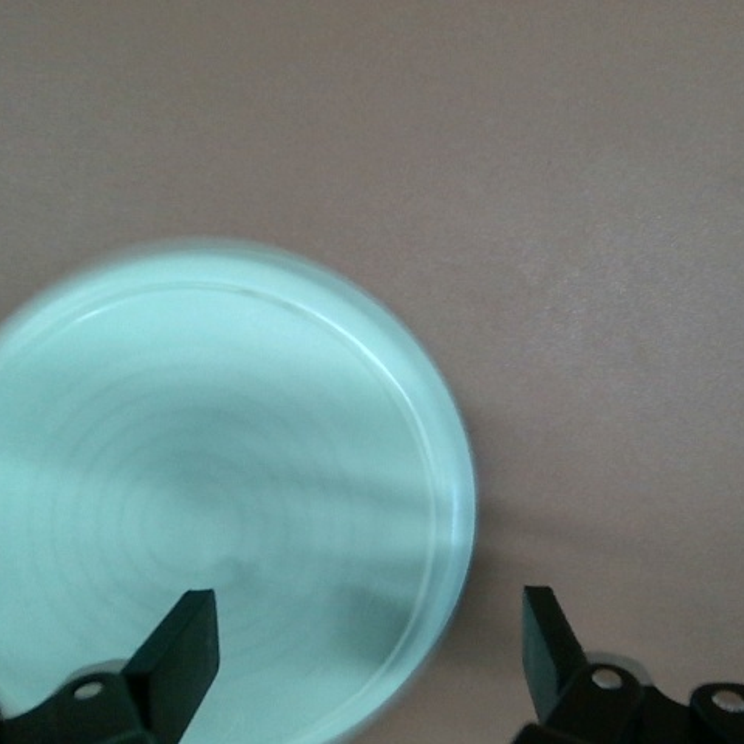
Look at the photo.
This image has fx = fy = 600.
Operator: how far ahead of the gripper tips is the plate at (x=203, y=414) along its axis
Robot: The fingertips would come level with the plate at (x=203, y=414) after a forward move of 40 mm.
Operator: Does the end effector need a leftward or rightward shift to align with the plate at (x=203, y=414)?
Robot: To center on the plate at (x=203, y=414), the arm must translate left.
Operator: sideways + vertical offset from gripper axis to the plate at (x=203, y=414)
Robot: In the tool frame, pointing the fingers straight at the plate at (x=203, y=414) calls for a shift of 58 mm left and 47 mm up.
